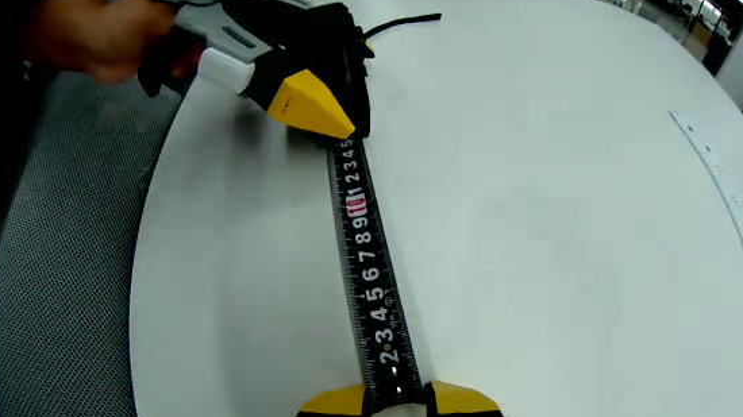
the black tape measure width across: 2 cm
